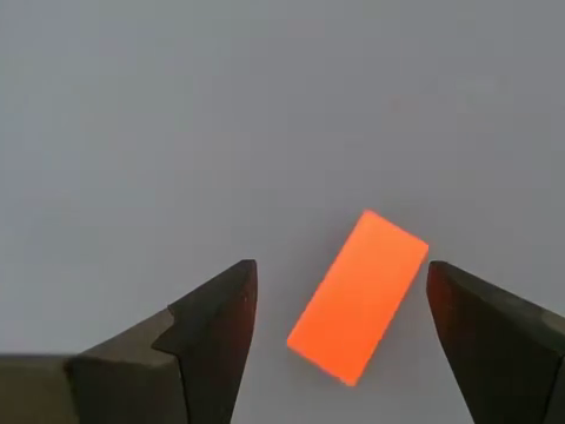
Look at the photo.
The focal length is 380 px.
Depth of the salmon-red block at (356, 298) from the viewer, in inches? Answer in JSON.
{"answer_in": 5.6}
distance camera the surface at (274, 187)
Measure in inches. Answer in JSON.
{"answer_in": 6.8}
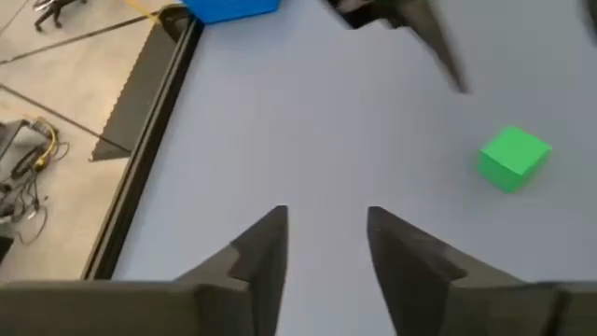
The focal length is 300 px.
Depth of the cube at (513, 160) from the viewer, in inches? Answer in JSON.
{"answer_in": 8.0}
distance camera the surface at (142, 52)
Measure in inches. Answer in JSON.
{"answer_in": 92.1}
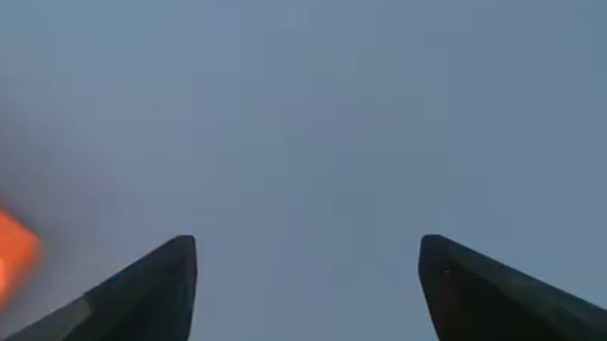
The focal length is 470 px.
Depth of the surface at (606, 314) from the viewer, in inches? Answer in JSON.
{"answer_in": 2.8}
distance camera the surface at (323, 136)
Measure in inches. Answer in JSON.
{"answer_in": 7.9}
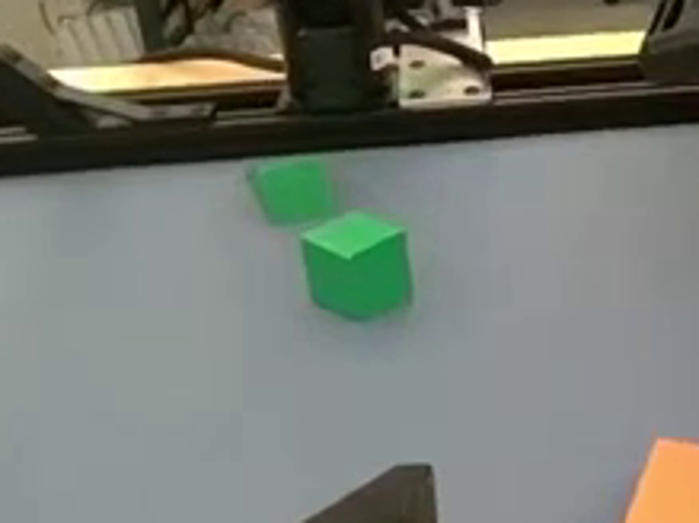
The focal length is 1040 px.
Depth of the surface at (668, 381) from the viewer, in inches? Answer in JSON.
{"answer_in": 13.7}
distance camera the surface at (186, 282)
Measure in inches. Answer in JSON.
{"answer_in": 18.2}
